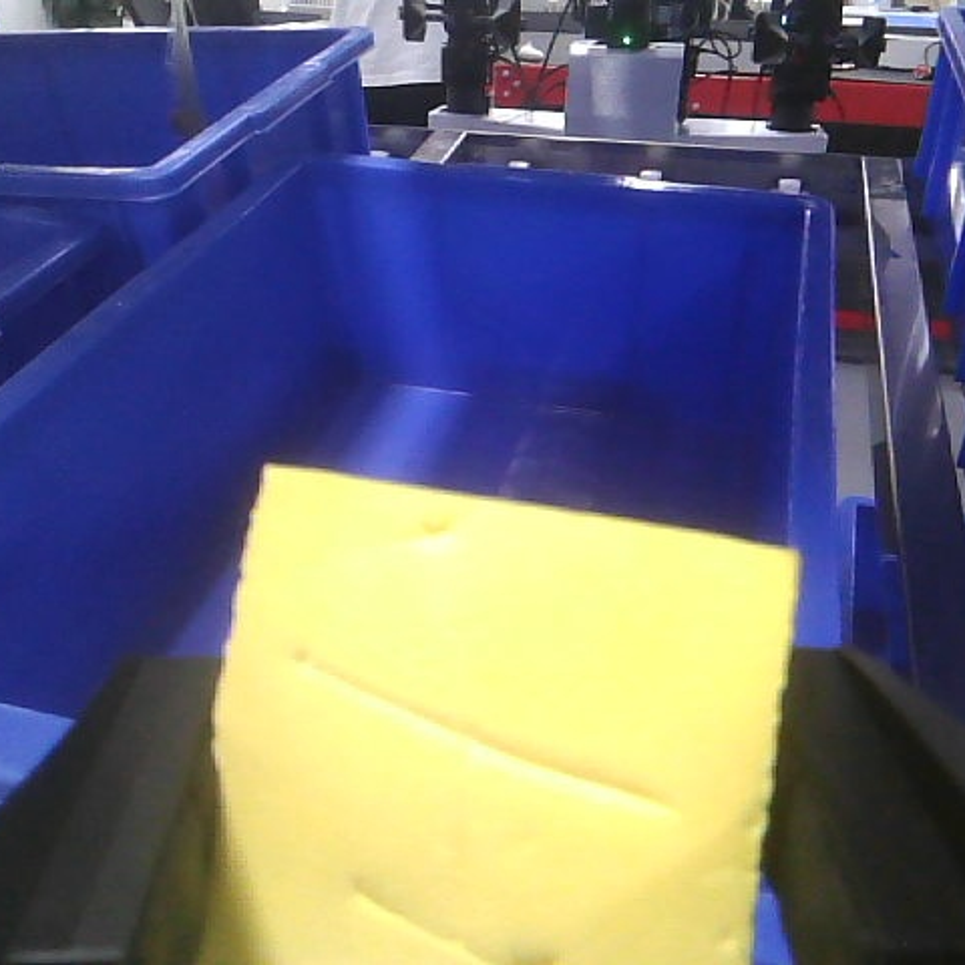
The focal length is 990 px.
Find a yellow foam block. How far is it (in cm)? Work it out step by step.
Location: (499, 712)
Opposite edges: (216, 711), (768, 782)
Span in the image = √((768 − 216)² + (782 − 711)²) = 557 px
True span ≈ 4.9 cm
Distance = focal length × true span ÷ span in the image = 990 × 4.9 ÷ 557 = 8.7 cm
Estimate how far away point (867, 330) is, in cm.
78.3
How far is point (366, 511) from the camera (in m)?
0.091
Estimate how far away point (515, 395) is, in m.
0.719
